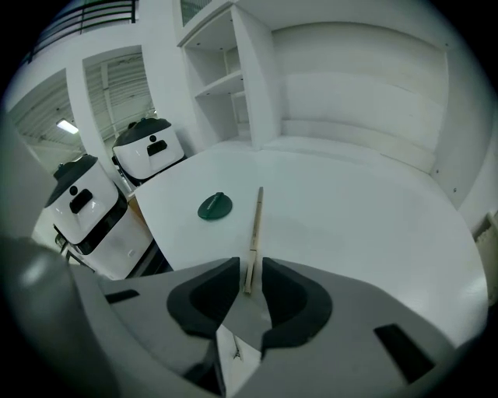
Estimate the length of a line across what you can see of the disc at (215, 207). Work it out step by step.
Physical size ~ 5.3 cm
Opposite edges: (200, 217), (229, 198)
Size in the image = sqrt((229 - 200)**2 + (217 - 198)**2) = 35 px
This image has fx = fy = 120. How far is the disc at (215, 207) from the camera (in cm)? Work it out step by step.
Distance from the camera = focal length * physical size / size in the image = 120 * 5.3 / 35 = 18.2 cm
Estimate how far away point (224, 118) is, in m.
0.525
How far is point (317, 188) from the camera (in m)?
0.186
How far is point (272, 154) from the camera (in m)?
0.336
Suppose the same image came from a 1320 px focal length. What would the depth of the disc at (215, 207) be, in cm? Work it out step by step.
Distance from the camera = focal length * physical size / size in the image = 1320 * 5.3 / 35 = 199.9 cm
